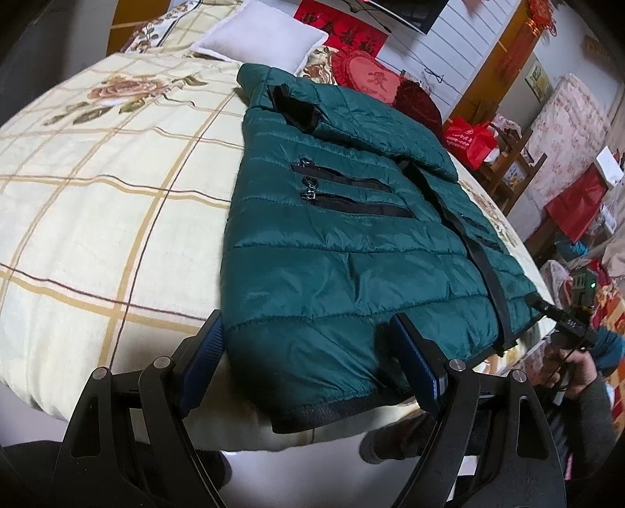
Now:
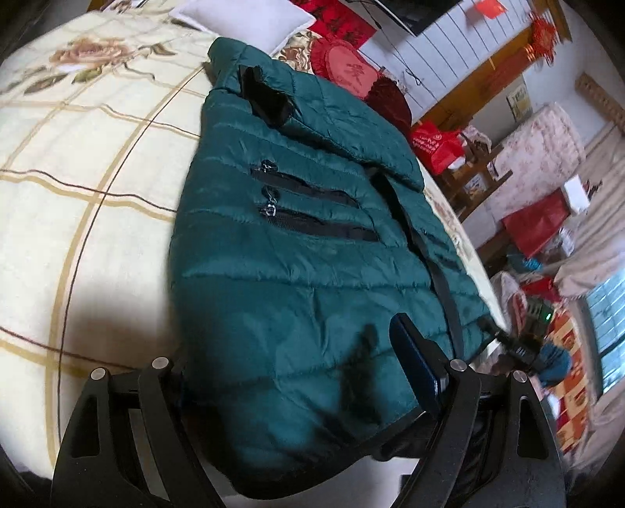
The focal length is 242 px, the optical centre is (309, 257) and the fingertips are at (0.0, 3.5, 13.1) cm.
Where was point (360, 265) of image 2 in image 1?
[394, 233]
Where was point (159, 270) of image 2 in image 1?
[218, 243]
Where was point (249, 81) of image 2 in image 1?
[279, 98]
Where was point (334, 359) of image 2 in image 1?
[368, 307]
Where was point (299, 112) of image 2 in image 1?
[326, 116]
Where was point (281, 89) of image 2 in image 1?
[308, 100]
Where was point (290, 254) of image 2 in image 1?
[326, 228]
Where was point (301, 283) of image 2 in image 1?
[336, 248]
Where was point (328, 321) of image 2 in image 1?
[362, 277]
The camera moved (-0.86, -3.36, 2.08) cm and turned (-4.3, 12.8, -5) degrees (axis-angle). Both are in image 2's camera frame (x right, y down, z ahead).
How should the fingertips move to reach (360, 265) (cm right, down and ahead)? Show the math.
Match in image 1: (394, 233)
Lens distortion: small
With the camera's turn undone = (394, 233) rotated by (4.3, -12.8, 5) degrees = (340, 221)
Disparity in y = 221 − 265 = -44 px
Pixels from centre = 221 − 257 = -36 px
Depth = (focal length × move down − pixels from centre × move ahead) / disparity = (242 × (-3.36) − (-36) × 2.08) / (-44) = (-813.12 − (-74.88)) / (-44) = -738.24 / (-44) = 16.8 cm
Right of the camera = (x − centre x) × depth / focal length = (360 − 309) × 16.8 / 242 = 3.5 cm
Down from the camera = (y − centre y) × depth / focal length = (265 − 257) × 16.8 / 242 = 0.6 cm
Offset = (right, down, depth) − fingertips = (3.5, 0.6, 16.8) − (0.0, 3.5, 13.1) = (3.5, -2.9, 3.7) cm
Between the fingers? no
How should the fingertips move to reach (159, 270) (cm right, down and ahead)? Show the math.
Match in image 1: (218, 243)
Lens distortion: large, but it mostly cancels out here
With the camera's turn undone = (218, 243) rotated by (4.3, -12.8, 5) degrees = (151, 210)
Disparity in y = 210 − 270 = -60 px
Pixels from centre = 210 − 257 = -47 px
Depth = (focal length × move down − pixels from centre × move ahead) / disparity = (242 × (-3.36) − (-47) × 2.08) / (-60) = (-813.12 − (-97.76)) / (-60) = -715.36 / (-60) = 11.9 cm
Right of the camera ≈ -8.6 cm
Down from the camera ≈ 0.8 cm
Offset = (right, down, depth) − fingertips = (-8.6, 0.8, 11.9) − (0.0, 3.5, 13.1) = (-8.6, -2.7, -1.2) cm
Between the fingers? no
